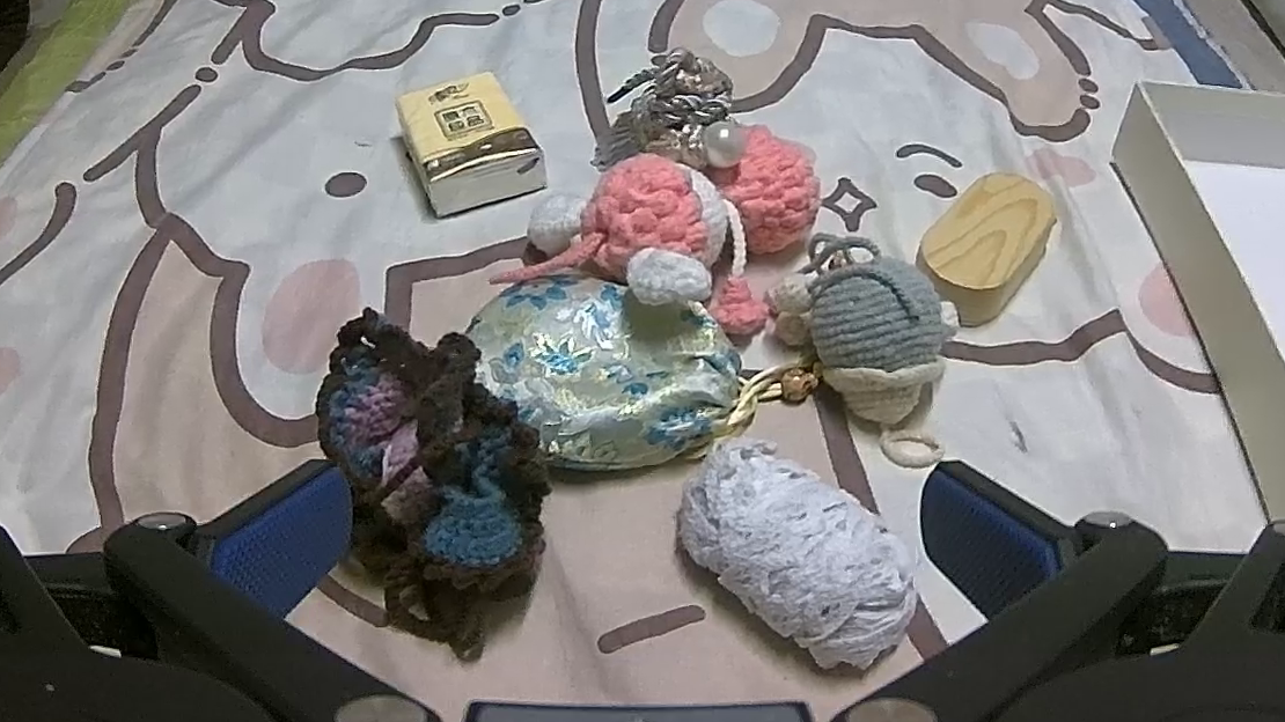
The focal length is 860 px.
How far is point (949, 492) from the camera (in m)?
0.127
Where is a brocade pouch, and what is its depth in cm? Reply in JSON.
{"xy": [604, 373], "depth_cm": 29.5}
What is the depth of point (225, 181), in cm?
39.2
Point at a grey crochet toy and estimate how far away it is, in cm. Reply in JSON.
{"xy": [871, 326], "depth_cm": 29.5}
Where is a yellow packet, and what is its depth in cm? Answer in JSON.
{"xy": [471, 141], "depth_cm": 38.7}
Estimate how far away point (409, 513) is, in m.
0.230
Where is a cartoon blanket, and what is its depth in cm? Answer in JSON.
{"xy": [199, 164], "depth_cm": 40.0}
